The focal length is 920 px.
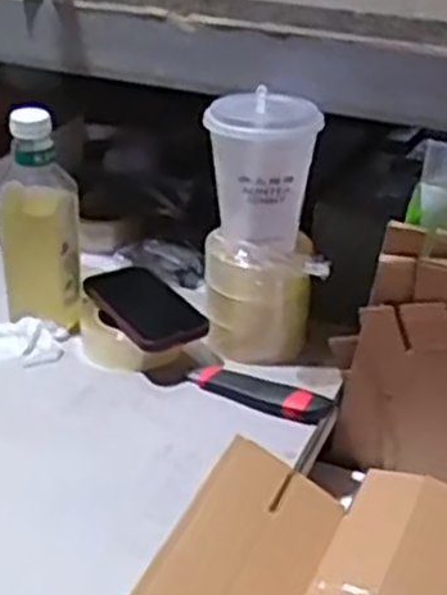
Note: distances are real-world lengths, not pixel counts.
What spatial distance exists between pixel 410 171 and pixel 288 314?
1.100 feet

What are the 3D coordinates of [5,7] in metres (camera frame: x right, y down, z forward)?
(-0.261, -0.349, 1.097)

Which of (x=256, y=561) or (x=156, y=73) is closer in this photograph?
(x=256, y=561)

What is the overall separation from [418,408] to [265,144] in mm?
304

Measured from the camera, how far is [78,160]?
143.4 cm

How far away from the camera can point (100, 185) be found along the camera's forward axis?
140.3 centimetres

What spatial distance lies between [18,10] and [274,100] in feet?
1.178

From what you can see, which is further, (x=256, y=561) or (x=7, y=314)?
(x=7, y=314)

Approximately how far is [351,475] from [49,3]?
0.631 m

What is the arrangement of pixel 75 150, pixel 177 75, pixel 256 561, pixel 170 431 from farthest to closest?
pixel 75 150, pixel 177 75, pixel 170 431, pixel 256 561

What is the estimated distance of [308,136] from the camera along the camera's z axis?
2.996ft

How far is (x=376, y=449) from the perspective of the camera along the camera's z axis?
3.152 ft

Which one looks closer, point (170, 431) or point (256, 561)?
point (256, 561)

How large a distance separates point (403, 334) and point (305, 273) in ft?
0.402

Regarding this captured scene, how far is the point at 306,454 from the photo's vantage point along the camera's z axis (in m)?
0.908

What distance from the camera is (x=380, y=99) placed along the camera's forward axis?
92.9 cm

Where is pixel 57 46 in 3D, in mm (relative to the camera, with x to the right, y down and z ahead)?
(-198, -300, 1092)

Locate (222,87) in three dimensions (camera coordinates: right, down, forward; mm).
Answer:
(-1, -236, 1026)

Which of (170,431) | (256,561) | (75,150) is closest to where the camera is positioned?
(256,561)

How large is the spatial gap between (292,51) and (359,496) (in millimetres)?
461

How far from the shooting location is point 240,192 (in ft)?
3.043

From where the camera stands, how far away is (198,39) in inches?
39.08

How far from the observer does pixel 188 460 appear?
2.763ft
